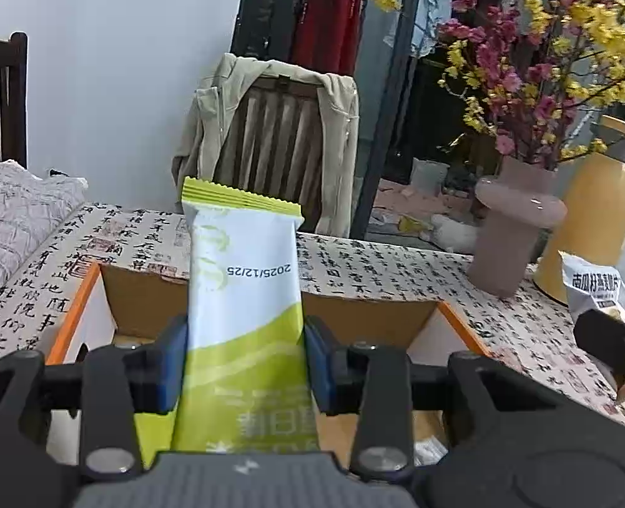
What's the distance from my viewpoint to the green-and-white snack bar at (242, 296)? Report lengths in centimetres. around 15.4 centimetres
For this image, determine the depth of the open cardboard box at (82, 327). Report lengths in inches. around 11.8 inches
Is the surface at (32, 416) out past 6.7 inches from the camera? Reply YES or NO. NO
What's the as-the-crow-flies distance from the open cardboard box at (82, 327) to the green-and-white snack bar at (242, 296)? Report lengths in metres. around 0.205 metres
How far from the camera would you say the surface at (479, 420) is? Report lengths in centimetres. around 7.5 centimetres
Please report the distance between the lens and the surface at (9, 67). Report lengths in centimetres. around 89.7 centimetres
